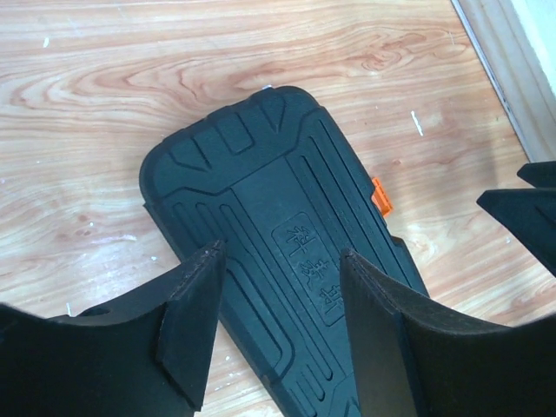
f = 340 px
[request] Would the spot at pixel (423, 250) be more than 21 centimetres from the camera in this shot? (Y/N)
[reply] Y
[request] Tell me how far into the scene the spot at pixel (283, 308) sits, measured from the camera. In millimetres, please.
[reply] Roughly 225 millimetres from the viewpoint.
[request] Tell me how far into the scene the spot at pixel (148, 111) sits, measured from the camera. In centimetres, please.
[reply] Its depth is about 26 centimetres.
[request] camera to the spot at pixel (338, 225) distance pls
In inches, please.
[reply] Somewhere near 9 inches.
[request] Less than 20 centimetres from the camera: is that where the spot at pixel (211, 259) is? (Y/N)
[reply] Y
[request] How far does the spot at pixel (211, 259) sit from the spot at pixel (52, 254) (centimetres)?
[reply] Straight line: 19 centimetres.
